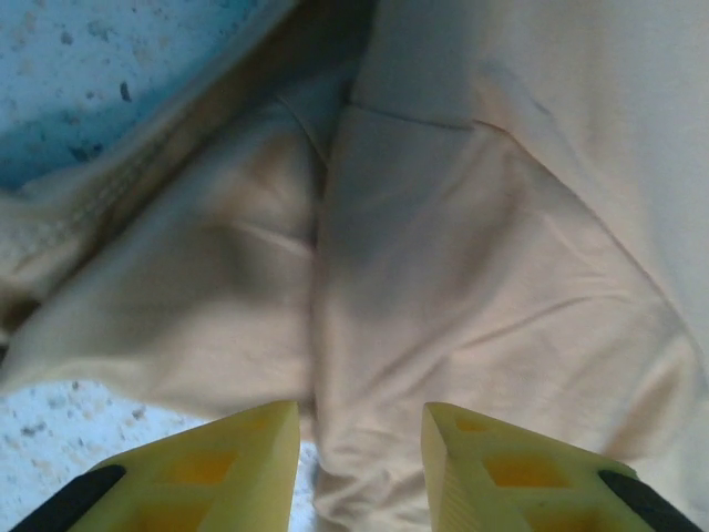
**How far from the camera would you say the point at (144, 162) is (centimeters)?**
It's 8.6cm away.

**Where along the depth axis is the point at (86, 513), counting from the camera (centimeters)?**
Close to 5.4cm.

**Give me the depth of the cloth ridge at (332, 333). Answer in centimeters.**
11.0cm or so.

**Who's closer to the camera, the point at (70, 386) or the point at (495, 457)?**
That's the point at (495, 457).

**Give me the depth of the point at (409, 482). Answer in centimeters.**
That's 15.0cm.

